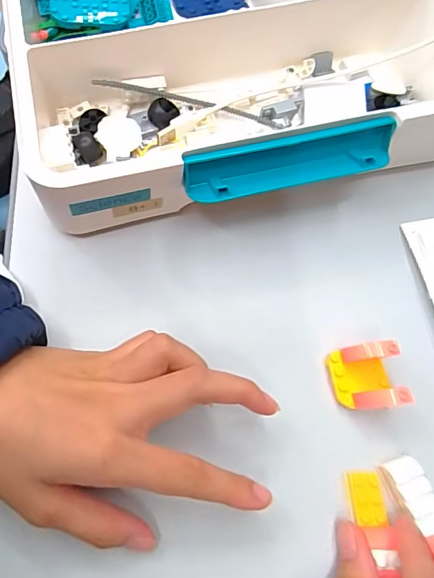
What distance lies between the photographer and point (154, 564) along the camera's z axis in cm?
25.7

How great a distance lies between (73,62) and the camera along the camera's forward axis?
0.266 meters

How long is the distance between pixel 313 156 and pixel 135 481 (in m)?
0.198

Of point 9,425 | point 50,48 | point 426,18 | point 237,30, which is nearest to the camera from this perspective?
point 9,425

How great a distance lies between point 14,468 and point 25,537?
5.5cm

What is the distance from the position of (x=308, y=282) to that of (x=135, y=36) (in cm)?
19.6

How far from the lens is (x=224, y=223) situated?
0.311m

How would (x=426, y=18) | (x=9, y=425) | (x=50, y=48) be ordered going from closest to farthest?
(x=9, y=425), (x=50, y=48), (x=426, y=18)

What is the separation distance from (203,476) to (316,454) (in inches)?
3.15

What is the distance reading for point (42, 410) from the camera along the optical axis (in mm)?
222

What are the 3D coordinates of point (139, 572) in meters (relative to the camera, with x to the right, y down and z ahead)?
(-0.043, 0.137, 0.256)

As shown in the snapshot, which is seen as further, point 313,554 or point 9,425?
point 313,554

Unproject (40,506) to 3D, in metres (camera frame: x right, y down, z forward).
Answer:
(-0.084, 0.098, 0.221)

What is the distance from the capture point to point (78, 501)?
0.232m

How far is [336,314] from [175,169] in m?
0.140

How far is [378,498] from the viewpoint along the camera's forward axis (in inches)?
11.01

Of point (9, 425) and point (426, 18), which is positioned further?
point (426, 18)

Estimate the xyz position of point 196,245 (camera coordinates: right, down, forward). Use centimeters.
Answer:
(-1.6, -3.2, 30.2)

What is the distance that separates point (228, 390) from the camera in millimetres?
244

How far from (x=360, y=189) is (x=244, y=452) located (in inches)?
7.54

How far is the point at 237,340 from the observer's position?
297 mm

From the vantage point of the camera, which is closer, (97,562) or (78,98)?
(97,562)

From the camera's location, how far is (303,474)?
283 mm
